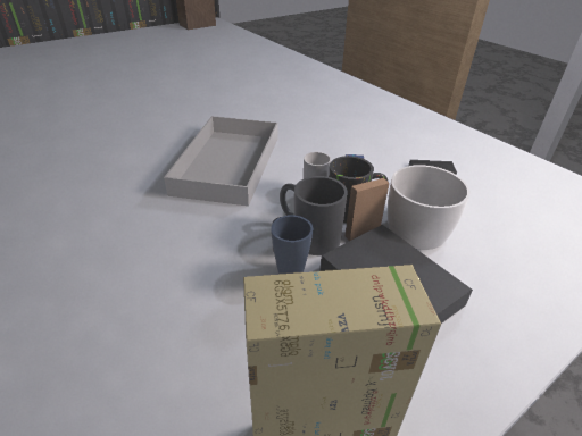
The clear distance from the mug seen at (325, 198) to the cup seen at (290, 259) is 20 mm.
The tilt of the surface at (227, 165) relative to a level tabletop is 0°.
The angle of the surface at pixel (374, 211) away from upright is 0°.
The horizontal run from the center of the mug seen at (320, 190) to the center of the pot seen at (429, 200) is 168 mm.
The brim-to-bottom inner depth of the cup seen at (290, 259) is 78 mm.
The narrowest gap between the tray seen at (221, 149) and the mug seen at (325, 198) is 69 mm.
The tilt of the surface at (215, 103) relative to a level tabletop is 0°.
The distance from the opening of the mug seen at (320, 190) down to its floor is 88 mm.
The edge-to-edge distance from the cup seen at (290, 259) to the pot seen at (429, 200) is 146 mm.
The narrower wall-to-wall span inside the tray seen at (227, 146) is 143 mm.
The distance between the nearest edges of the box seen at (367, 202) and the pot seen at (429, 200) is 7 mm.
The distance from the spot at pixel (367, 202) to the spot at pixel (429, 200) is 142 mm.
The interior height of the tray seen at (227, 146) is 36 mm.
